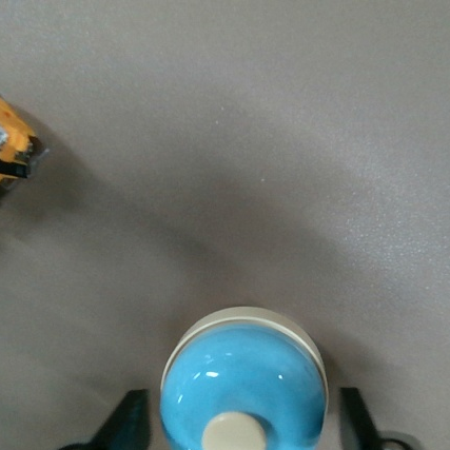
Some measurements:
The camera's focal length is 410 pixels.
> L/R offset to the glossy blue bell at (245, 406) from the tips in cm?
Right: 0.3 cm
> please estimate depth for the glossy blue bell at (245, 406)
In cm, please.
Approx. 12.5 cm
